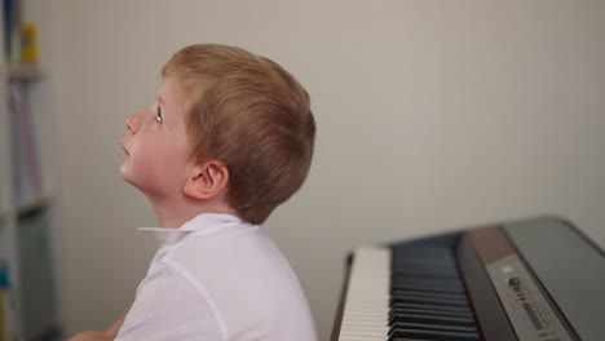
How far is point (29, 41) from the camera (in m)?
2.343
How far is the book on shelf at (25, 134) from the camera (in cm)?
235.0
